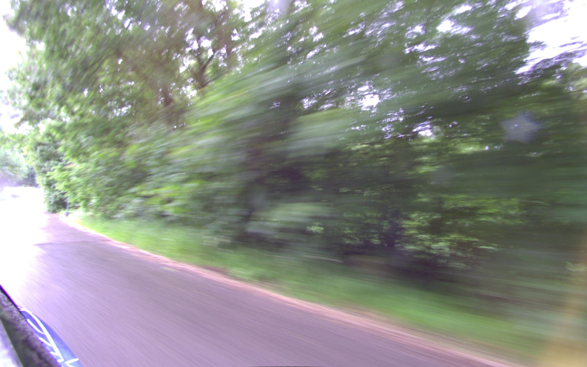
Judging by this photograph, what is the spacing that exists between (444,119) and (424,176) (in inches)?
93.6

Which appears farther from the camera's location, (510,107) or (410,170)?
(410,170)

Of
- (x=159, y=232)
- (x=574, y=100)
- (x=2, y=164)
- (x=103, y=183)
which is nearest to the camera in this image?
(x=574, y=100)

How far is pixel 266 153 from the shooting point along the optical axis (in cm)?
457

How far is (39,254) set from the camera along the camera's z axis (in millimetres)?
7631

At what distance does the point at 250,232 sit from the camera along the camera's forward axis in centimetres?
915

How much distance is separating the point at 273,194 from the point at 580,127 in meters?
4.42

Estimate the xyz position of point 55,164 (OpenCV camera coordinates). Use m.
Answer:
(-14.94, -1.13, 19.54)

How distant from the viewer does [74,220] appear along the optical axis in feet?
51.7

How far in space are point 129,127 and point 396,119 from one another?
37.2ft

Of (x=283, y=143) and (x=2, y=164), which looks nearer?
(x=283, y=143)

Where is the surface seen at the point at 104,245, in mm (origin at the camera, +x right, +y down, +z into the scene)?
(-5653, 1872, 9327)

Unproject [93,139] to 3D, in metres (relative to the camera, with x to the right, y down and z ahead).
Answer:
(-7.19, -1.55, 11.22)

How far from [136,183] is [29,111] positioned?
13.0m

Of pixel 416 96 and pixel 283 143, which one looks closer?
pixel 416 96

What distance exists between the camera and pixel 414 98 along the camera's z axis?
3.01 m

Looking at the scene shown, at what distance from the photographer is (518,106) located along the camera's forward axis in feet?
11.7

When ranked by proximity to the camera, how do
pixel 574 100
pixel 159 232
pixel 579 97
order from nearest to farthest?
pixel 574 100, pixel 579 97, pixel 159 232

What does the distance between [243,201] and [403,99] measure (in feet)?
9.82

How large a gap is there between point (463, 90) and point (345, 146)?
3.70ft

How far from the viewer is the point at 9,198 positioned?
4595 centimetres

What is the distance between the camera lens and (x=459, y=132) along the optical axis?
3260mm

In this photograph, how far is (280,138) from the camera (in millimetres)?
4461
